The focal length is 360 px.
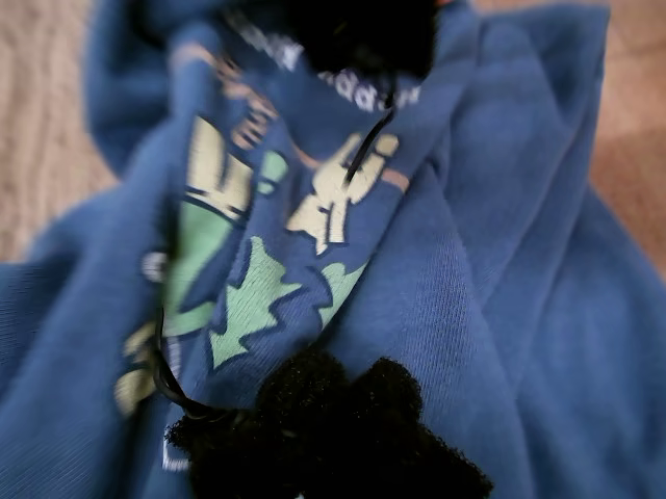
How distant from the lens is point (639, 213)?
174mm

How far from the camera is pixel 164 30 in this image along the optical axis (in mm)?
140
